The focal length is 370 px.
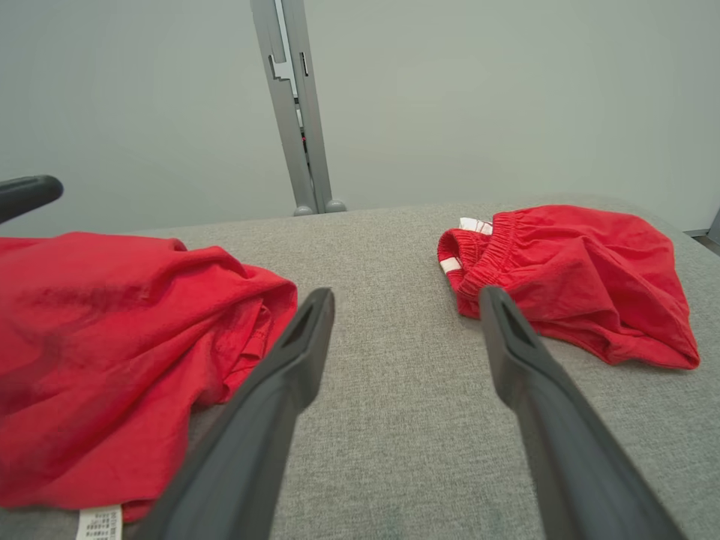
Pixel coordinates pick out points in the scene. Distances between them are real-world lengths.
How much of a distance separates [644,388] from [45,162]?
31.79 inches

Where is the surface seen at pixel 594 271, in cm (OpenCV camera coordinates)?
(13.4, 0.1, 20.0)

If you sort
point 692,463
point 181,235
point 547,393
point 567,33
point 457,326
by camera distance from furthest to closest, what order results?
1. point 567,33
2. point 181,235
3. point 457,326
4. point 692,463
5. point 547,393

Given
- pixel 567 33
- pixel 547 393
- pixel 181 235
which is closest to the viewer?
pixel 547 393

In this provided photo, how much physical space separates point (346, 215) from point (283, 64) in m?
0.312

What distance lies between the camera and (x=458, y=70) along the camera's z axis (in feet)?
1.821

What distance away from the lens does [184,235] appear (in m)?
0.385

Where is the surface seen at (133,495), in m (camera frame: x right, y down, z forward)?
(-0.098, 0.098, 0.165)

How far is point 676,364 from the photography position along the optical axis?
7.56 inches

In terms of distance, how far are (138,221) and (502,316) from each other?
0.730 meters

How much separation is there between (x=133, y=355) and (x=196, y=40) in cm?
51.1

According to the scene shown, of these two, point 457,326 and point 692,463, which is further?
point 457,326

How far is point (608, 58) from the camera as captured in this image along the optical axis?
1.671 ft

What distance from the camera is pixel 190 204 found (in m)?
0.668

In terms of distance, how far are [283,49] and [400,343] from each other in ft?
1.665

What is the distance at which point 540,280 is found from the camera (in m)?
0.199

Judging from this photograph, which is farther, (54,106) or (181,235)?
(54,106)

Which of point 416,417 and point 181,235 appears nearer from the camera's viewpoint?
point 416,417

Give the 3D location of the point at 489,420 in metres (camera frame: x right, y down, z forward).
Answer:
(0.068, 0.079, 0.189)

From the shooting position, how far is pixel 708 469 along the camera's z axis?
0.154m

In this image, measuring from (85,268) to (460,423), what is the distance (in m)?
0.233

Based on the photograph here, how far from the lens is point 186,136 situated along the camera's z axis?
604mm

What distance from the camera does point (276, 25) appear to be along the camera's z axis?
53.1 cm
